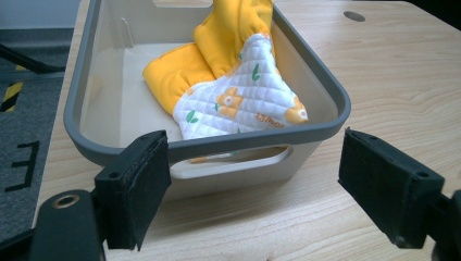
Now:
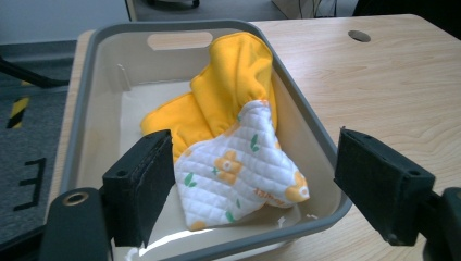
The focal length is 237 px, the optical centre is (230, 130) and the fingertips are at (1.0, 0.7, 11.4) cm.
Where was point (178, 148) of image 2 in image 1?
[181, 88]
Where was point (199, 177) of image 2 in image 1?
[201, 114]
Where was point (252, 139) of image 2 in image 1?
[253, 71]
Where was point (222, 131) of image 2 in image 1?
[223, 72]
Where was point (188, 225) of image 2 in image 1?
[189, 157]
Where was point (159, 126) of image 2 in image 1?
[161, 72]
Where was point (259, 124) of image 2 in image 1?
[260, 54]
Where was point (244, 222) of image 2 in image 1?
[244, 157]
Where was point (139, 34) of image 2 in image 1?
out of view
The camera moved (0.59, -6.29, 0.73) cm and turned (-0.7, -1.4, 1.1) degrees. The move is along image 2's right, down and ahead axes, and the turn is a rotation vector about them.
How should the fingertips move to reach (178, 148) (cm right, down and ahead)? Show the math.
Same point in image 1: (181, 88)
Lens distortion: small
Without the rotation = (181, 88) rotated by (0.7, 1.4, -1.1) degrees = (186, 86)
Disparity in y = 86 - 148 = -62 px
Pixels from centre = 86 - 130 = -44 px
Depth = (focal length * move down - pixels from centre * move ahead) / disparity = (237 * (-6.29) - (-44) * 0.73) / (-62) = (-1490.73 - (-32.12)) / (-62) = -1458.61 / (-62) = 23.5 cm
Right of the camera = (x - centre x) * depth / focal length = (178 - 230) * 23.5 / 237 = -5.2 cm
Down from the camera = (y - centre y) * depth / focal length = (148 - 130) * 23.5 / 237 = 1.8 cm
From the fingertips = (right, down, depth) - fingertips = (-5.2, 1.8, 23.5) - (1.0, 0.7, 11.4) = (-6.2, 1.1, 12.1) cm
Between the fingers? no
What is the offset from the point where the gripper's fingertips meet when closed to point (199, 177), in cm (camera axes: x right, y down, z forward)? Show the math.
Same point in image 1: (201, 114)
Lens distortion: small
Without the rotation = (201, 114) rotated by (0.7, 1.4, -1.1) degrees = (207, 112)
Disparity in y = 112 - 177 = -65 px
Pixels from centre = 112 - 130 = -18 px
Depth = (focal length * move down - pixels from centre * move ahead) / disparity = (237 * (-6.29) - (-18) * 0.73) / (-65) = (-1490.73 - (-13.14)) / (-65) = -1477.59 / (-65) = 22.7 cm
Right of the camera = (x - centre x) * depth / focal length = (199 - 230) * 22.7 / 237 = -3.0 cm
Down from the camera = (y - centre y) * depth / focal length = (177 - 130) * 22.7 / 237 = 4.5 cm
From the fingertips = (right, down, depth) - fingertips = (-3.0, 4.5, 22.7) - (1.0, 0.7, 11.4) = (-4.0, 3.8, 11.3) cm
Between the fingers? no
